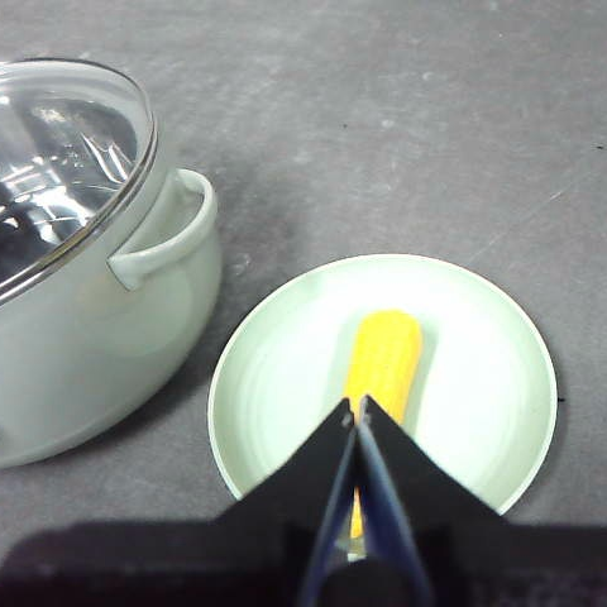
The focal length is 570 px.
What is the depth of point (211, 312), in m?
0.379
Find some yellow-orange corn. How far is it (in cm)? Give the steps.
Pixel: (387, 357)
Edges: (352, 358), (413, 372)
Size in pixels = √((413 − 352)² + (372 − 358)²) = 63 px
Actual size ≈ 3.7 cm
Distance = focal length × actual size ÷ size in pixels = 570 × 3.7 ÷ 63 = 33.5 cm
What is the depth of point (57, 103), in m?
0.389
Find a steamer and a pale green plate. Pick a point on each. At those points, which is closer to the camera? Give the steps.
Steamer: pixel (84, 342), depth ≈ 29.0 cm
Pale green plate: pixel (487, 378), depth ≈ 34.9 cm
Comparison: 29.0 < 34.9
Closer to the camera: steamer
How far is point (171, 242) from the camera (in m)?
0.284
